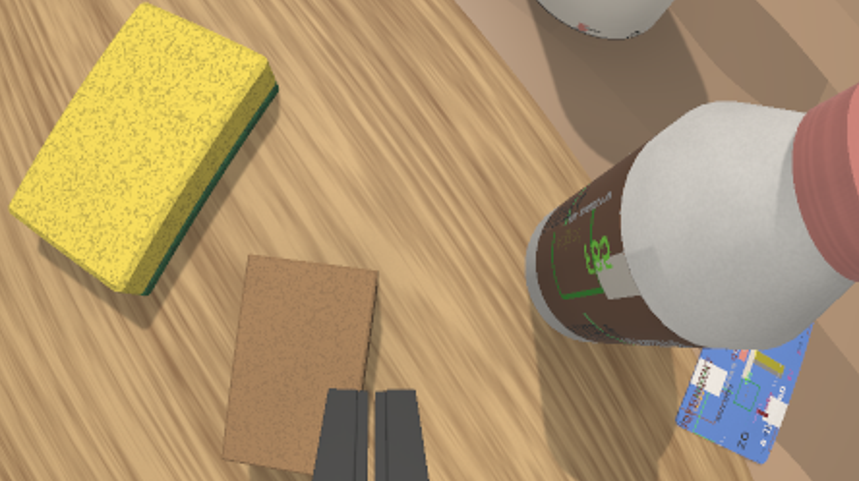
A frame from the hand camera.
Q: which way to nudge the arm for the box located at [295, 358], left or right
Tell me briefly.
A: Going by the photo, left.
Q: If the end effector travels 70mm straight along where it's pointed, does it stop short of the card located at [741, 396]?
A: no
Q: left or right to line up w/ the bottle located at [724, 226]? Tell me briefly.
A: It's right for the bottle located at [724, 226].
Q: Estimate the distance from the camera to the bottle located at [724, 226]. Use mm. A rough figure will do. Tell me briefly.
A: It's 79mm away.
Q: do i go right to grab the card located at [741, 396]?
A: yes
